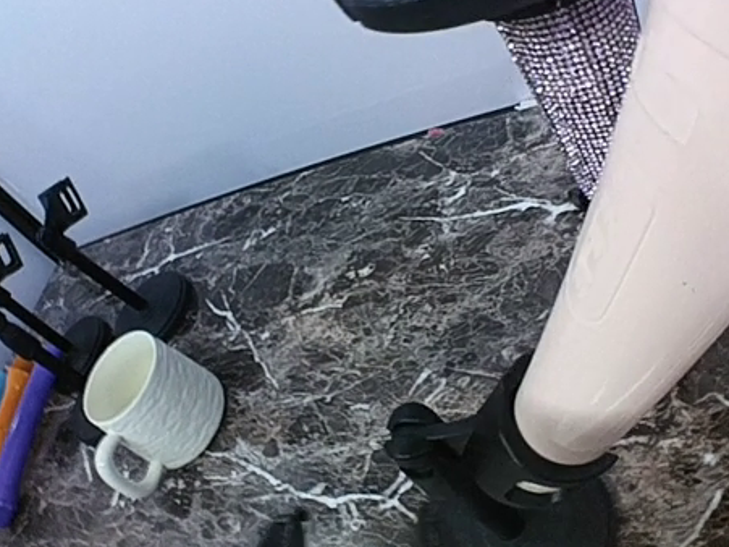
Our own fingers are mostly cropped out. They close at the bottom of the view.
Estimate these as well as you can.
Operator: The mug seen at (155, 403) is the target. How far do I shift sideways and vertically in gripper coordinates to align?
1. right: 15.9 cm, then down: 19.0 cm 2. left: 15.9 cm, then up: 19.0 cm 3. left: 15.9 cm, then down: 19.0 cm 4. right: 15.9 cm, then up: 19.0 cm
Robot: 3
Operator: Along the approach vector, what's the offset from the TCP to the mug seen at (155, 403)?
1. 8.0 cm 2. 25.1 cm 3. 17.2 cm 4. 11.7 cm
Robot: 2
